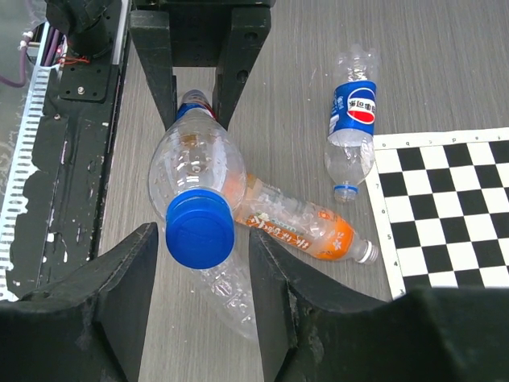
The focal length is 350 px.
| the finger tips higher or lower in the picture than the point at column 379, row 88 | lower |
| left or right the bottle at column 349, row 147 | right |
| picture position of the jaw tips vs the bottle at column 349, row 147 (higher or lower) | lower |
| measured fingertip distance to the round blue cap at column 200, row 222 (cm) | 0.8 |
